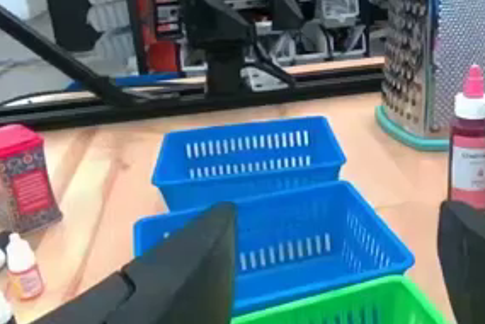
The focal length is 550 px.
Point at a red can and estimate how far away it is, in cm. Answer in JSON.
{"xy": [9, 145], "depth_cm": 45.2}
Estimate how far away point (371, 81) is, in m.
0.765
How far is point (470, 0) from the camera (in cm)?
53.1
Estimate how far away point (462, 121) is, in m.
0.426
